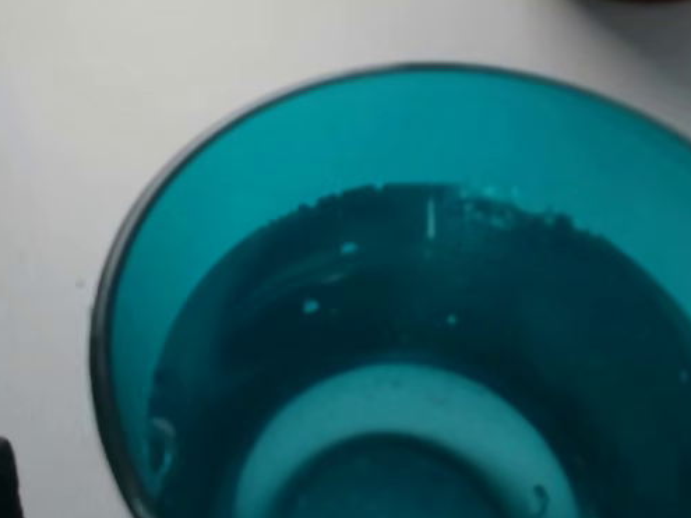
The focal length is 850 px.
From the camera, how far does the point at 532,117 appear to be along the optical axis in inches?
3.88

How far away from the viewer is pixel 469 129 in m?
0.101

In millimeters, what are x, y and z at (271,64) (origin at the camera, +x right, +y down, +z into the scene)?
(-20, -53, 230)

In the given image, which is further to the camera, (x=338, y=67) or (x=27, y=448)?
(x=338, y=67)

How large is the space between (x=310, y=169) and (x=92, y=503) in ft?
0.305

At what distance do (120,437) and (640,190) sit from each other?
0.064 metres

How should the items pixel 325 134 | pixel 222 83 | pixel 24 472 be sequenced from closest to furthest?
pixel 325 134 → pixel 24 472 → pixel 222 83

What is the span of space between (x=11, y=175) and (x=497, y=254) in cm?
13.6

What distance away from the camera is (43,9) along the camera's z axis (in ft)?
0.781

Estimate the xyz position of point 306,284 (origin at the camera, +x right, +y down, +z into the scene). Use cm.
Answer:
(-0.5, 0.3, 11.5)

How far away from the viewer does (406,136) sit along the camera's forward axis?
0.102 meters

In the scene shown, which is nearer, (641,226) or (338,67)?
(641,226)

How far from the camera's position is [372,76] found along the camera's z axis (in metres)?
0.094

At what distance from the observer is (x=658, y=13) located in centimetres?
25.0

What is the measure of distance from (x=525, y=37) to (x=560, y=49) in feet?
0.034

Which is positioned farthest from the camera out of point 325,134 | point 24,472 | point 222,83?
point 222,83

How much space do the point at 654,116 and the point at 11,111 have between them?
0.167 meters

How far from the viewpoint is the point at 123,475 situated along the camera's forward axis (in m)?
0.064

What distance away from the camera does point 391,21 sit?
0.242 m

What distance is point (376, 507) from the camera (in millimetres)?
141

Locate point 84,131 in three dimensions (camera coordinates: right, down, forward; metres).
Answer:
(-0.066, -0.032, 0.213)

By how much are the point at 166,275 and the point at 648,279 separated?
57mm
